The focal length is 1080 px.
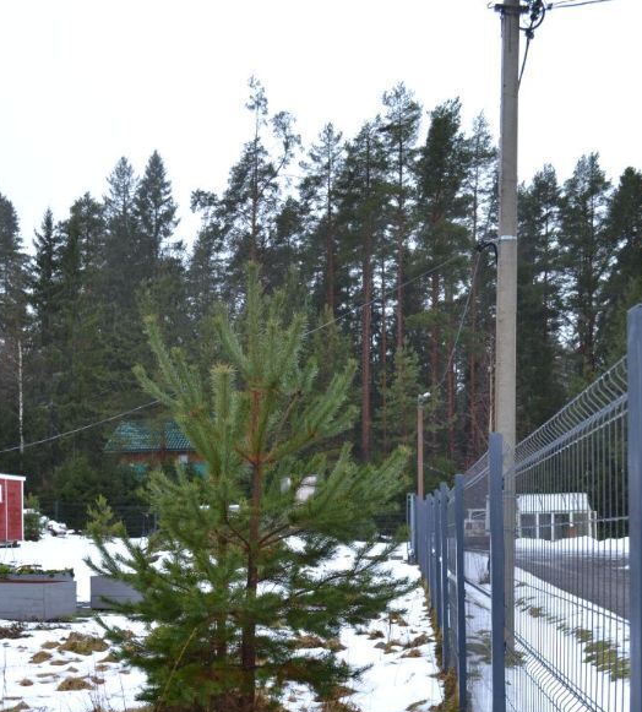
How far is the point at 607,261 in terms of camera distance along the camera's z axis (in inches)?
1769

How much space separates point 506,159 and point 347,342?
3075 centimetres

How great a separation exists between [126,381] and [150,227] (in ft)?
41.3

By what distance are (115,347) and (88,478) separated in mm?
8133

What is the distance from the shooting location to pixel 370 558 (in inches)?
279

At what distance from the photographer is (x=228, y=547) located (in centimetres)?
664

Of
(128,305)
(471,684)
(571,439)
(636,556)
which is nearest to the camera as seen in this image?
(636,556)

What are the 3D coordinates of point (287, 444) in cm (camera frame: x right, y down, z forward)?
(-21, 56, 680)

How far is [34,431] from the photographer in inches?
1694

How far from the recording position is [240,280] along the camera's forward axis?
42.6 meters

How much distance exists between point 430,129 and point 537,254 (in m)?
7.28

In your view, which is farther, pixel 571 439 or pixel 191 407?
pixel 191 407

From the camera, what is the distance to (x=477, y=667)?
5785 mm

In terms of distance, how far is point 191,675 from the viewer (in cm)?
632

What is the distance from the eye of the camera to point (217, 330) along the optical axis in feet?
21.2

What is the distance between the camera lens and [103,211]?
53.9 metres

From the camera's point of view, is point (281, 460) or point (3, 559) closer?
point (281, 460)

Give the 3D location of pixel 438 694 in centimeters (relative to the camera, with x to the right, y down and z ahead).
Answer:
(88, 254, 807)

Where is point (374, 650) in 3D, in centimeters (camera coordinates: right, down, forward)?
(51, 282, 1031)

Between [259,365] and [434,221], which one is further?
[434,221]

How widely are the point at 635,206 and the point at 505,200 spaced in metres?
36.3

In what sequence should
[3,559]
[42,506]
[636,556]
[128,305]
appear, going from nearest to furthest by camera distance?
1. [636,556]
2. [3,559]
3. [42,506]
4. [128,305]

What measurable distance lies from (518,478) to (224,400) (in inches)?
94.3
